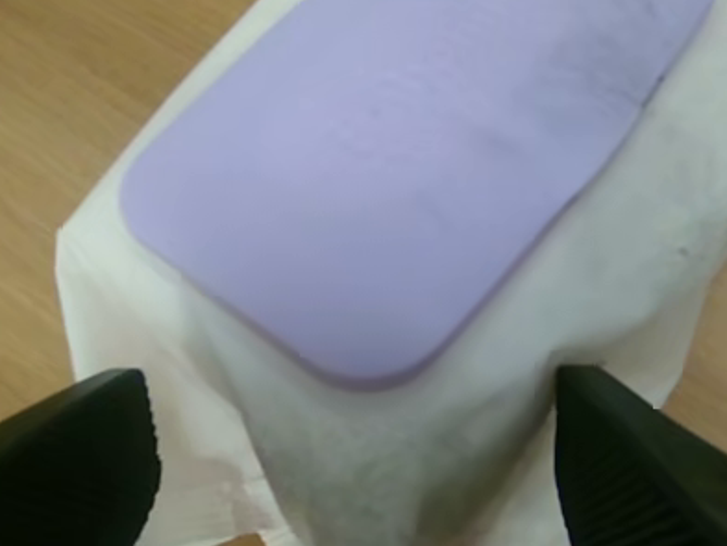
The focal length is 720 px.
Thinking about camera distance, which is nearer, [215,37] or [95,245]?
[95,245]

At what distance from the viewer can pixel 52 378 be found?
200 millimetres

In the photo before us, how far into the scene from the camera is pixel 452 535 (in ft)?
0.36

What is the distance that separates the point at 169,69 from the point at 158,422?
15.0 centimetres

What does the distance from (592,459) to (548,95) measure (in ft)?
0.20

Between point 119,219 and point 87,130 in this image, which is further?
point 87,130

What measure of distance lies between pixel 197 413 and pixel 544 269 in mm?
61

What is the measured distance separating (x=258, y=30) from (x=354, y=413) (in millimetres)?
85

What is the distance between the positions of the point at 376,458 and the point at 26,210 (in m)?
0.17

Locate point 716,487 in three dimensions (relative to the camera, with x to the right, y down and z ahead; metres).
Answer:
(0.036, 0.022, 0.070)

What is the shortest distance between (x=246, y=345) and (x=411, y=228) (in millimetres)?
31

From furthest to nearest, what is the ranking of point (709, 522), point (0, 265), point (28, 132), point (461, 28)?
point (28, 132) > point (0, 265) > point (461, 28) > point (709, 522)

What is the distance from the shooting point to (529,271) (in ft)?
0.36

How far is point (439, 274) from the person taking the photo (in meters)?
0.11

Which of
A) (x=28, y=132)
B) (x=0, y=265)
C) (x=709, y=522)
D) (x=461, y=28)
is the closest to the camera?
(x=709, y=522)

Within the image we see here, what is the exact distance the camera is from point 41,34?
258mm

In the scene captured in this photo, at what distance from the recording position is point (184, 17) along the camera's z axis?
252 mm

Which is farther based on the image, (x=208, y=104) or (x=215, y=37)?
(x=215, y=37)

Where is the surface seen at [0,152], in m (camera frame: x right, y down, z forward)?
(-0.115, -0.038, 0.237)

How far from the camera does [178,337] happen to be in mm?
118

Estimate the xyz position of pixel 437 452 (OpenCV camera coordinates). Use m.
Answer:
(0.011, 0.026, 0.106)

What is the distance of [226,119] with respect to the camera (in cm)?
13.2

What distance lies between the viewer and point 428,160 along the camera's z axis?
118mm
